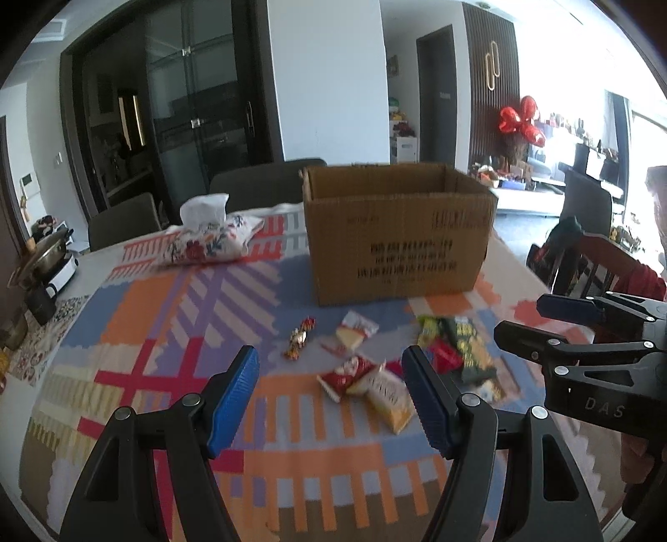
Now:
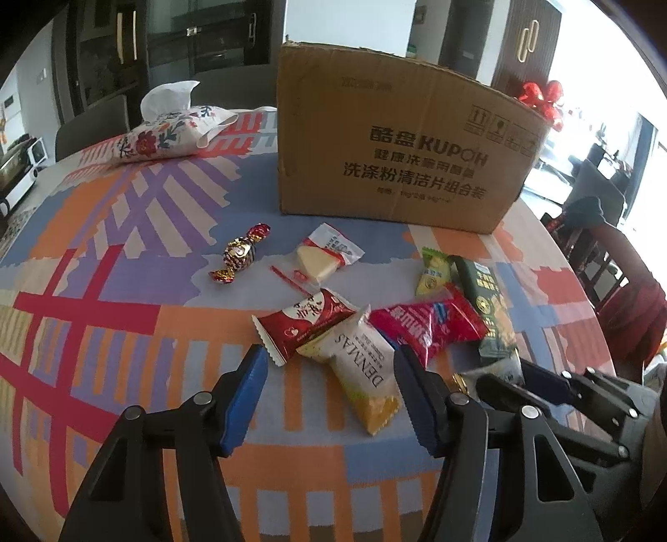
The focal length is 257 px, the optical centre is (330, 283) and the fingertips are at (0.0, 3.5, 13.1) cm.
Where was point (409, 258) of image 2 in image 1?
[410, 324]
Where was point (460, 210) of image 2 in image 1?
[443, 280]
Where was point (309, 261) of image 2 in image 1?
[344, 338]
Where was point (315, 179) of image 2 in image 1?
[340, 282]
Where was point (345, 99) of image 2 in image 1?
[351, 231]
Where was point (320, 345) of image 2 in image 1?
[359, 386]
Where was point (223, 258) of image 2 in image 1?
[289, 344]
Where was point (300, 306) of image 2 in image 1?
[344, 366]
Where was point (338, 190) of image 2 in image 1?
[356, 287]
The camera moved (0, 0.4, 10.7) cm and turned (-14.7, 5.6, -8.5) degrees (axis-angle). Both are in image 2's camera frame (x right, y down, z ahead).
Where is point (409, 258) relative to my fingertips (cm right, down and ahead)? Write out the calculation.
In image 1: (410, 324)
Lens distortion: too large to triangulate
Depth ≈ 20.6 cm
Right of the camera ≈ 6.6 cm
Down from the camera ≈ -2.1 cm
From the fingertips = (right, down, depth) − fingertips = (6.6, -2.1, 20.6) − (0.0, 3.5, 13.1) = (6.6, -5.6, 7.5) cm
Between the fingers? no
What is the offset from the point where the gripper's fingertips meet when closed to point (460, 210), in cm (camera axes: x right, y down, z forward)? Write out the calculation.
In image 1: (443, 280)
Lens distortion: too large to triangulate
Depth ≈ 21.5 cm
Right of the camera ≈ 12.4 cm
Down from the camera ≈ -7.0 cm
From the fingertips = (right, down, depth) − fingertips = (12.4, -7.0, 21.5) − (0.0, 3.5, 13.1) = (12.4, -10.5, 8.4) cm
Between the fingers? no
